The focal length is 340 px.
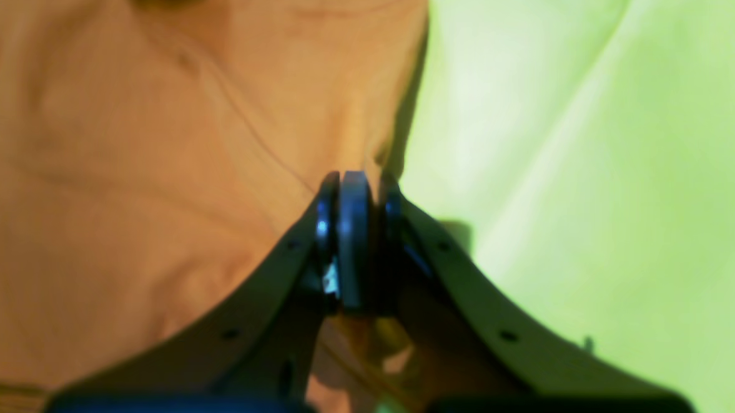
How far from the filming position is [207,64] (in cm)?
14.3

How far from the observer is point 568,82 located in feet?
0.529

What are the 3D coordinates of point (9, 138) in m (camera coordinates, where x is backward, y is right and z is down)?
(-0.138, -0.148, -0.028)

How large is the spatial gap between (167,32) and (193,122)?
1.52 inches

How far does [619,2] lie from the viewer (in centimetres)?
15.8

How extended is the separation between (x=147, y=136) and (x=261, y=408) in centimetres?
14.5

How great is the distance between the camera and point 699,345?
17.8 cm

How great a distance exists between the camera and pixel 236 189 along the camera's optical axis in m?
0.144

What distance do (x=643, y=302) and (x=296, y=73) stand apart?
20.3cm

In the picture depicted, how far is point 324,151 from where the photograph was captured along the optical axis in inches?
5.63

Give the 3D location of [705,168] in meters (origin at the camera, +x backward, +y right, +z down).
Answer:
(-0.167, 0.166, -0.019)

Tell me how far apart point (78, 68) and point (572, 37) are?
21.9 centimetres

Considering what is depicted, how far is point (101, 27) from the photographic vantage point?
14.1 centimetres

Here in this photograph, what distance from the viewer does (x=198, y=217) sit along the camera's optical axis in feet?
0.472
